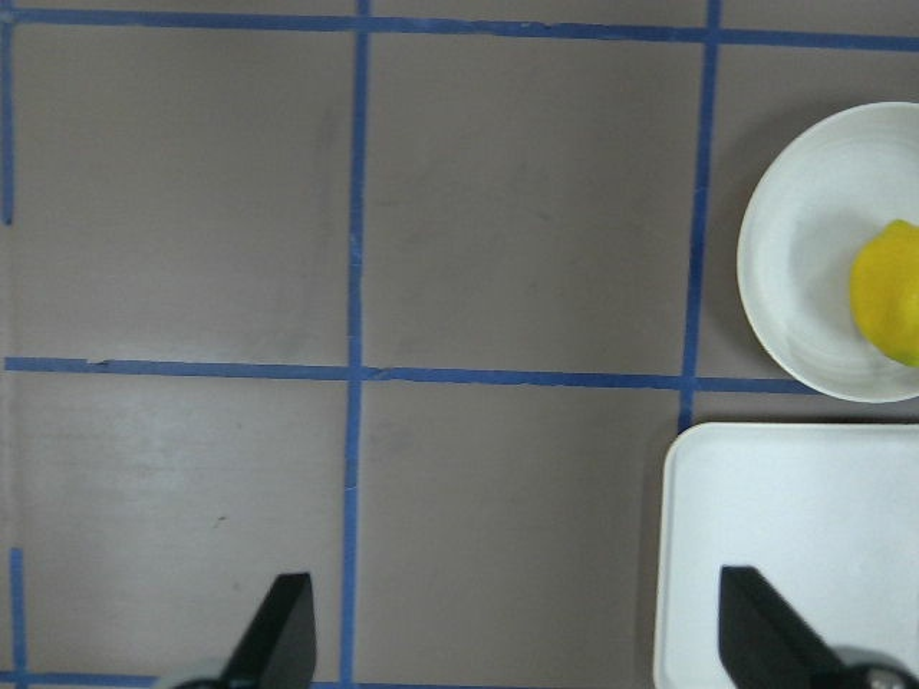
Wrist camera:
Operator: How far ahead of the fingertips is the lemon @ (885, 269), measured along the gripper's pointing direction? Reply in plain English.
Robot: The forward distance from the fingertips along the gripper's pointing direction to the lemon @ (885, 269) is 27.5 centimeters.
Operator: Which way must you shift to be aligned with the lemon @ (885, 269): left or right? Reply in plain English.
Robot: The lemon @ (885, 269) lies to the gripper's right.
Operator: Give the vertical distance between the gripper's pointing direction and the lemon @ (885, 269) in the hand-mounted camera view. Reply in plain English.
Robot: To bring the jaws onto the lemon @ (885, 269) vertically in the wrist view, the gripper should travel 7.6 centimeters up.
